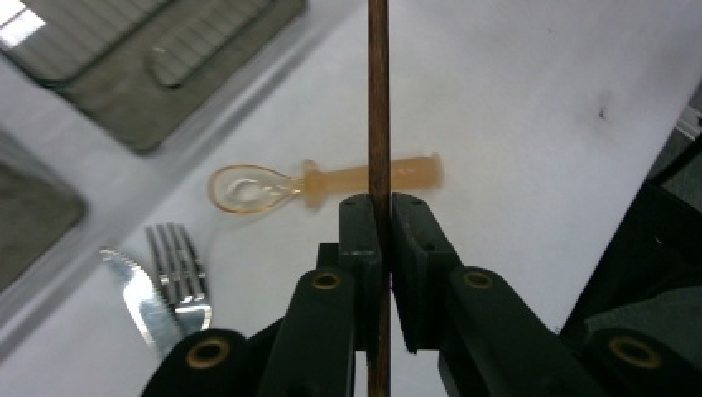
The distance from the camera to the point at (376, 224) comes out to 9.7 cm.
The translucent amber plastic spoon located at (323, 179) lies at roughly 20.2 cm from the camera.
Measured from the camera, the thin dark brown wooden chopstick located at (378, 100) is 8.9 cm away.
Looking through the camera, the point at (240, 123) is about 21.6 cm away.
